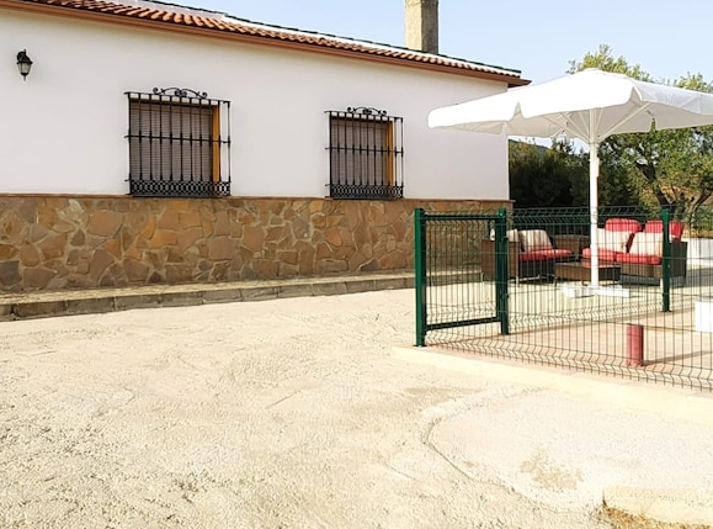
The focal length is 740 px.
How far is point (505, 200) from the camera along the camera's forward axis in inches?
524

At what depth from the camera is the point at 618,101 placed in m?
7.48

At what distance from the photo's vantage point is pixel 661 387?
4.33 metres

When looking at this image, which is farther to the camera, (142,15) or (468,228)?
(142,15)

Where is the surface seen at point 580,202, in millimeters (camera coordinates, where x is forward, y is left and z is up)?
(15521, -4734, 1325)

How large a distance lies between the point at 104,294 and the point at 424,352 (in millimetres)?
4667

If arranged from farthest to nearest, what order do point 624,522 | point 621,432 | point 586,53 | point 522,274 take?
point 586,53 → point 522,274 → point 621,432 → point 624,522

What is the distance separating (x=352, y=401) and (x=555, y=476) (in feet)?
5.07

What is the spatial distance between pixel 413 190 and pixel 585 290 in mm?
4365

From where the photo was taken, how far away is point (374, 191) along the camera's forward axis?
12.0 meters

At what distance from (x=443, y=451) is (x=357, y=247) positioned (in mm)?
8181

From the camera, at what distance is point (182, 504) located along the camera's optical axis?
116 inches

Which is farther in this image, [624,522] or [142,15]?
[142,15]

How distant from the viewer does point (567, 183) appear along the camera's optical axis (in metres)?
15.8

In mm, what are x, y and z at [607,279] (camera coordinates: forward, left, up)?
(9783, -3331, -180)

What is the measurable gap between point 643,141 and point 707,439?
1491cm

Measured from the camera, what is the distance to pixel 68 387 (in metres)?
4.89

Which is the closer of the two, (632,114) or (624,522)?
(624,522)

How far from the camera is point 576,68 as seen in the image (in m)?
18.6

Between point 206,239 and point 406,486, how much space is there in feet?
25.0

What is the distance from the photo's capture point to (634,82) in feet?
25.0

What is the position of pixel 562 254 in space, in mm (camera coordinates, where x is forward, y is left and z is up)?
(9580, -2675, 144)

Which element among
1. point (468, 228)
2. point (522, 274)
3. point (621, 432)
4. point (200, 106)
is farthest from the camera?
point (200, 106)
